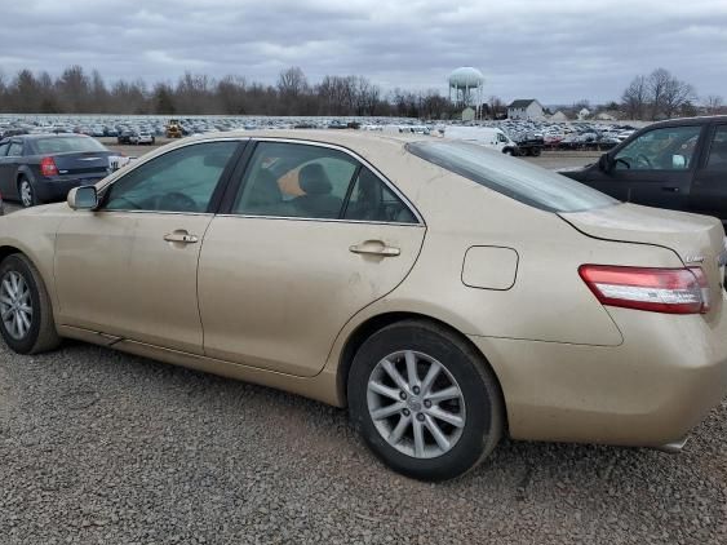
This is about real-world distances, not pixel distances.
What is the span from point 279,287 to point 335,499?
100 centimetres

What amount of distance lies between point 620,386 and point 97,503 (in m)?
2.16

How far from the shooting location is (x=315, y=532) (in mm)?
2752

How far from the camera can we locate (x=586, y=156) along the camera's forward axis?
4165 cm

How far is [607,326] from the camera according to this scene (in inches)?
105

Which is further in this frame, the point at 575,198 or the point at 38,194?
the point at 38,194

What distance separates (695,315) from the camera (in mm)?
2722

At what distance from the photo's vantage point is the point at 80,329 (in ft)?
14.1

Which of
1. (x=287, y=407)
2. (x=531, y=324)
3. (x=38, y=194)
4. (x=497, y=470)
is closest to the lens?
(x=531, y=324)

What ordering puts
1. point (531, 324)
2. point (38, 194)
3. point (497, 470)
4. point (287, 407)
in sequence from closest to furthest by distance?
1. point (531, 324)
2. point (497, 470)
3. point (287, 407)
4. point (38, 194)

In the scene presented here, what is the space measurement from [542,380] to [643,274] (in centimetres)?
56

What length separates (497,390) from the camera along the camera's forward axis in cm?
289

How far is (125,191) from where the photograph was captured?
13.7 feet

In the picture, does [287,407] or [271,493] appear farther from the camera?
[287,407]

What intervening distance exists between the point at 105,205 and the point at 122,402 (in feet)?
3.90

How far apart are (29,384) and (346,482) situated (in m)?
2.21

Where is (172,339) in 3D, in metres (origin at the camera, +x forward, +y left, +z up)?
(3.81, 1.04, -0.36)

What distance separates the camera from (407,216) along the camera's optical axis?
3140 mm

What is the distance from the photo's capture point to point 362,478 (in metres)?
3.16

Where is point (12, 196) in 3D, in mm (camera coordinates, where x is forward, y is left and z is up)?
(13599, 6903, 1484)

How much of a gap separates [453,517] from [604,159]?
5294 millimetres

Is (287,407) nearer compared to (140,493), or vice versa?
(140,493)

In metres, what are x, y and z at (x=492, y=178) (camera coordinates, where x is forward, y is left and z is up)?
(3.25, -0.60, 0.43)
